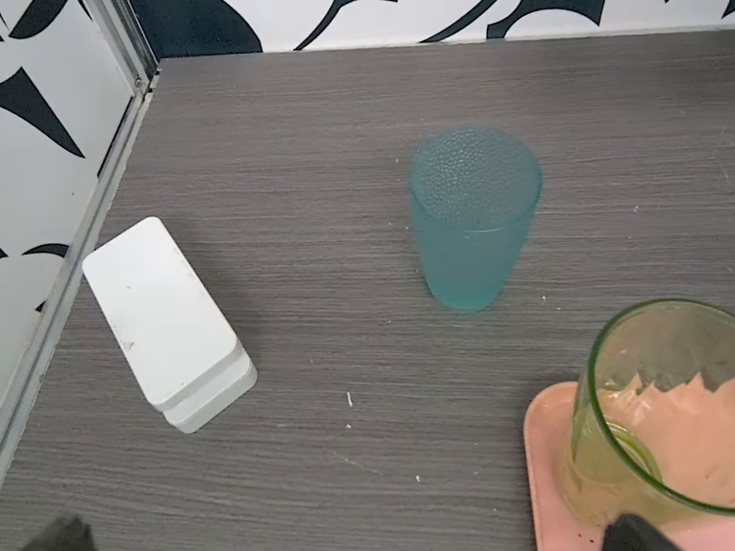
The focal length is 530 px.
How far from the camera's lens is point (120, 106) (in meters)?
0.624

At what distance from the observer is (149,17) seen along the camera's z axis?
1.968 ft

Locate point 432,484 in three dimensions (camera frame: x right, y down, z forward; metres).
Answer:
(0.041, 0.124, 0.352)

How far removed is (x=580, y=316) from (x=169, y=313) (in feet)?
0.973

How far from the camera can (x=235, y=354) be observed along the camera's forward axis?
0.354 m

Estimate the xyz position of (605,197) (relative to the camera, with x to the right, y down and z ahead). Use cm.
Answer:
(19.8, -6.2, 45.3)

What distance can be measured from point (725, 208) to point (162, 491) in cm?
46.9

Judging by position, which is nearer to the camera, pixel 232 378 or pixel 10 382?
pixel 232 378

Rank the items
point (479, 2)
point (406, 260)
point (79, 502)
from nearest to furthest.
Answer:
point (79, 502) → point (406, 260) → point (479, 2)

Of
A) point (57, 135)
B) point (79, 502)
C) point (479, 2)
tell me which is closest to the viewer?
point (79, 502)

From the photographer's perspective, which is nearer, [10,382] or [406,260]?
[406,260]

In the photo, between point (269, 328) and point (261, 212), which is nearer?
point (269, 328)

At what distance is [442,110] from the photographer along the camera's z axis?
1.706ft

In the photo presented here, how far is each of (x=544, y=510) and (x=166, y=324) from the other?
267 millimetres

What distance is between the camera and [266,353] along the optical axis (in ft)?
1.335

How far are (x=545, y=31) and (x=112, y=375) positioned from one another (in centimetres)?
54.6

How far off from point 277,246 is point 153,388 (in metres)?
0.159

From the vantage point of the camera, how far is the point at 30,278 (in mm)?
489

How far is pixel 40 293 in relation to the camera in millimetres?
504

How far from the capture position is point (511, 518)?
33.9 centimetres

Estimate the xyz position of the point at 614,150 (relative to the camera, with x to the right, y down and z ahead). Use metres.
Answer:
(0.216, -0.105, 0.476)

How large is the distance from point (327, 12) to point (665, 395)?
0.489 metres

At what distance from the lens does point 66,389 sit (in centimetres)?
40.5
